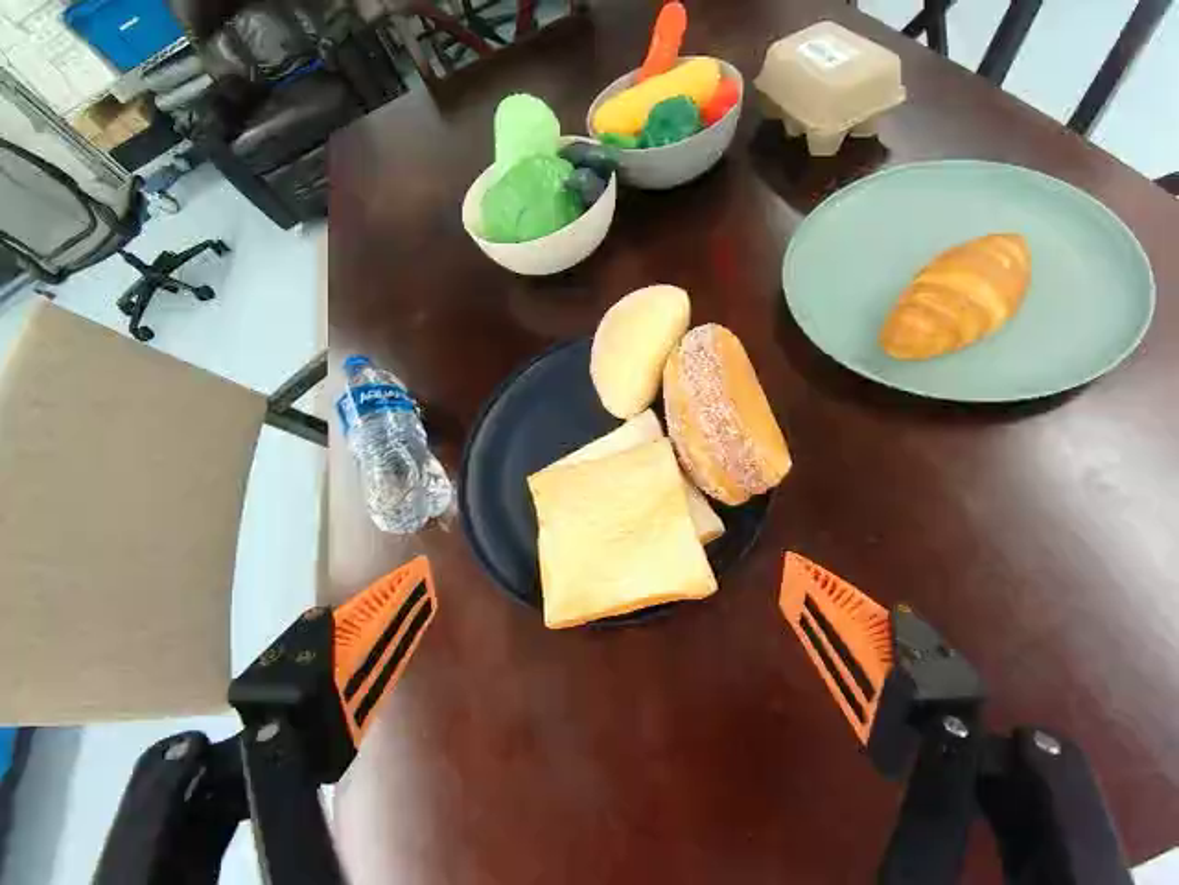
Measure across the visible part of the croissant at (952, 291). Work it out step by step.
Real size ≈ 6.6 cm
Edge pixels: (936, 259), (976, 340)
Size in pixels = √((976 − 936)² + (340 − 259)²) = 90 px
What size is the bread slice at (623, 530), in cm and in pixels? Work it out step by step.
Real size ≈ 10.6 cm
Edge pixels: (539, 549), (690, 516)
Size in pixels = √((690 − 539)² + (549 − 516)²) = 155 px
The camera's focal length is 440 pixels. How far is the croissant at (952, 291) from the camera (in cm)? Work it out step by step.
Depth = focal length × real size ÷ size in pixels = 440 × 6.6 ÷ 90 = 32.3 cm
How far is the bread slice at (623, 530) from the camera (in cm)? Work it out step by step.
Depth = focal length × real size ÷ size in pixels = 440 × 10.6 ÷ 155 = 30.1 cm
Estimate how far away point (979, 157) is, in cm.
40.7
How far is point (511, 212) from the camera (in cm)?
41.6
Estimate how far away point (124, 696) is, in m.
0.439
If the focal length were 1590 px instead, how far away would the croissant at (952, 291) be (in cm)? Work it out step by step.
Depth = focal length × real size ÷ size in pixels = 1590 × 6.6 ÷ 90 = 116.6 cm
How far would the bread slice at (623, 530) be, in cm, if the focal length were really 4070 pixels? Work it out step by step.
Depth = focal length × real size ÷ size in pixels = 4070 × 10.6 ÷ 155 = 278.3 cm
